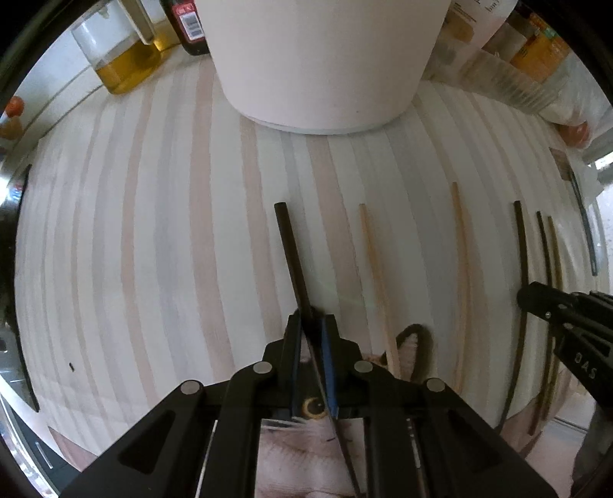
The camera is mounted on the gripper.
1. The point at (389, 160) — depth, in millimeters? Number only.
142
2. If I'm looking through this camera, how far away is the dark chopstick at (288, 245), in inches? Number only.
5.1
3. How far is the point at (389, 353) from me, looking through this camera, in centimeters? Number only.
12.5
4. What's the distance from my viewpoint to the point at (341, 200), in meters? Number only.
0.138
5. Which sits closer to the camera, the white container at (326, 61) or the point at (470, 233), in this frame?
white container at (326, 61)
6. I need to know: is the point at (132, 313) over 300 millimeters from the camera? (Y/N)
N
